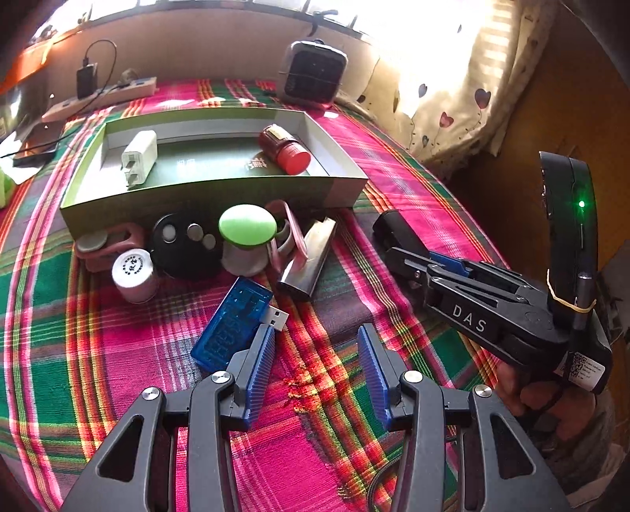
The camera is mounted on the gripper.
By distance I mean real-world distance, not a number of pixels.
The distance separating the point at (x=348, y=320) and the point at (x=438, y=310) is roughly 5.9 cm.
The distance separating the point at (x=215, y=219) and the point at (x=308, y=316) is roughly 9.4 cm.
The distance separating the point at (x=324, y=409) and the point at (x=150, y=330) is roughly 10.3 cm.
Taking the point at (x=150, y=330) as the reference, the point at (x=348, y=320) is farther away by 4.3 cm.
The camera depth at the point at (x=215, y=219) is 16.1 cm.
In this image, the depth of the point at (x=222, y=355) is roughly 10.4 cm.
